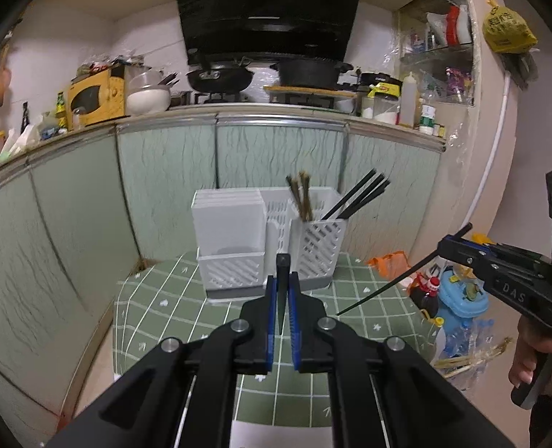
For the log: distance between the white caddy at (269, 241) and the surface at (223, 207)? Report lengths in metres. They're about 0.085 metres apart.
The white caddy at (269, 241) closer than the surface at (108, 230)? yep
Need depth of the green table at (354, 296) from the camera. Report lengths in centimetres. Maybe 40.1 centimetres.
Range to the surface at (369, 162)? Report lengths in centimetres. 72.0 centimetres or so.
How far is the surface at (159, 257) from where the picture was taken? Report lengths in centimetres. Depth: 96.9 centimetres.
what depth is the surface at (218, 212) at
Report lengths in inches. It's roughly 12.1 inches from the lens.
